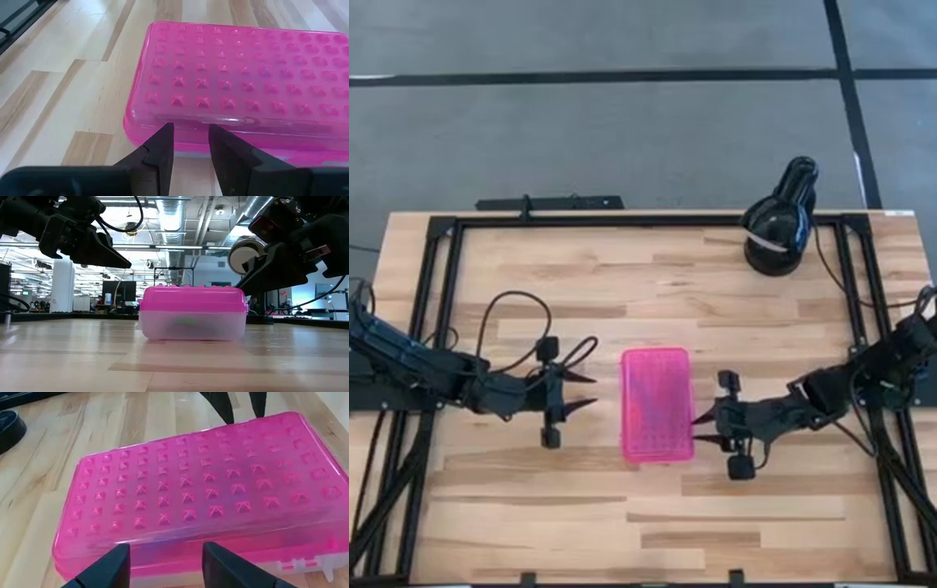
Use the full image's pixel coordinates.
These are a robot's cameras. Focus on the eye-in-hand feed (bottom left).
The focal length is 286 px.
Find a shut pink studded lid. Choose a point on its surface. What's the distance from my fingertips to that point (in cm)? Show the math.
Where the fingertips would meet: pixel (168, 557), depth ≈ 11.0 cm
Shut pink studded lid: pixel (211, 486), depth ≈ 20.0 cm
Forward = object depth − fingertip depth = 20.0 − 11.0 = 9.0 cm
Right of the fingertips ≈ 3.9 cm
Down from the fingertips ≈ -3.4 cm
Straight-line distance = √(forward² + right² + down²) = √(9.0² + 3.9² + (-3.4)²) = 10.4 cm
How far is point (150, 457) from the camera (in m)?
0.24
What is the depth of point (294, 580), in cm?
20.4
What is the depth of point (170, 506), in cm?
19.8
